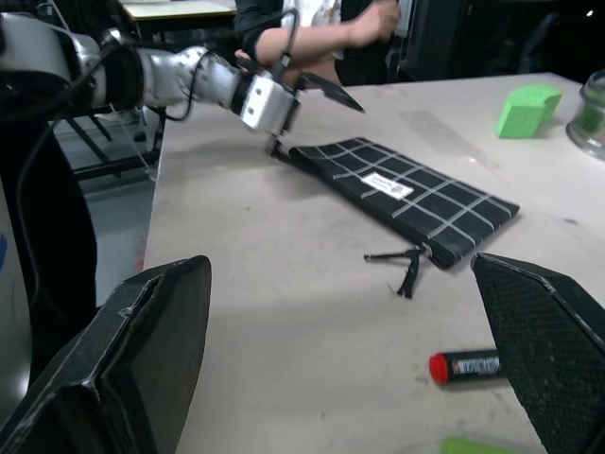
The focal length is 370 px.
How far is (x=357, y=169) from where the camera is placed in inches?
16.21

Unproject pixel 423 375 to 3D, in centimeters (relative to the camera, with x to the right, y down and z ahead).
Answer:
(7.5, 8.8, 22.2)

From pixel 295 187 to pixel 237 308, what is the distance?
0.176m

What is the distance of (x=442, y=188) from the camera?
377mm

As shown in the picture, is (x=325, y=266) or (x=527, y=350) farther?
(x=325, y=266)

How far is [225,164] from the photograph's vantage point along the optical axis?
1.483ft

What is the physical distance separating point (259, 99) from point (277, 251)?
150 millimetres

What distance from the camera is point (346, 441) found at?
19.4cm

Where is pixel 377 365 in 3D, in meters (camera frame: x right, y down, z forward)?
(0.049, 0.085, 0.229)

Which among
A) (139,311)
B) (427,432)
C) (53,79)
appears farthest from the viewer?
(53,79)

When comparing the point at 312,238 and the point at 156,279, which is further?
the point at 312,238

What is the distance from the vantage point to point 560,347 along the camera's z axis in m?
0.069

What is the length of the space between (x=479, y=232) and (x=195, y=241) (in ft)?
0.821

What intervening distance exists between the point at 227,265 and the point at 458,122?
1.365 feet

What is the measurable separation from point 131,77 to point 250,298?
0.856ft

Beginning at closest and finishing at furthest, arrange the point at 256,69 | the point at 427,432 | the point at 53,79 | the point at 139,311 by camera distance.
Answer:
the point at 139,311 < the point at 427,432 < the point at 53,79 < the point at 256,69

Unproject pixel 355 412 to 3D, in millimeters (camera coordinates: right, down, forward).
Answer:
(32, 103, 206)

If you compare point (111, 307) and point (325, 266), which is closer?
point (111, 307)

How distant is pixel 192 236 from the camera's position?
0.342 metres

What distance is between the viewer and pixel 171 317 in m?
0.072

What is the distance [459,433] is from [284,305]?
0.436 ft

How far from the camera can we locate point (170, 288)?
0.075m

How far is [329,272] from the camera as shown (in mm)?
299
